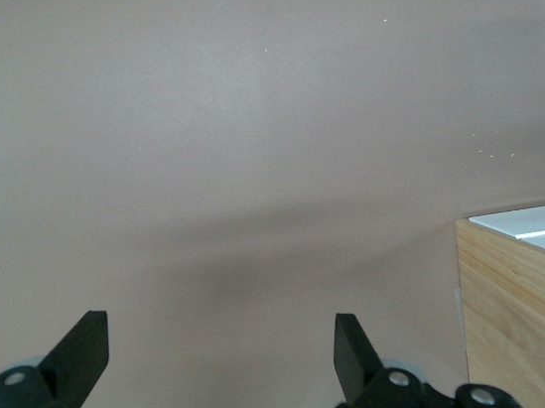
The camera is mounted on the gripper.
Does the box at (513, 305) appear on the right-hand side relative to the gripper? Write 1 for yes and 0 for no.

1

how far do the fingers have to go forward to get to the box at (513, 305)

That'd be 0.268 m.

